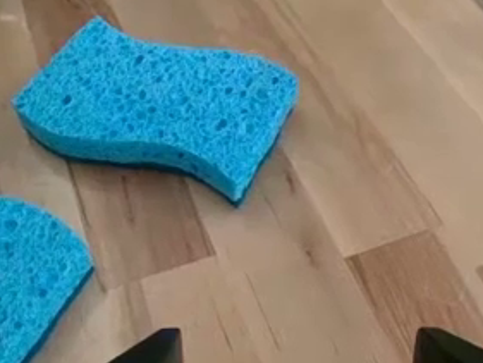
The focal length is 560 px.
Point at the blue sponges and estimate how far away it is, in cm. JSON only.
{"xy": [162, 102], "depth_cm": 23.0}
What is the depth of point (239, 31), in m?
0.282
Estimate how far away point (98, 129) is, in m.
0.222
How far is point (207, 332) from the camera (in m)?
0.194
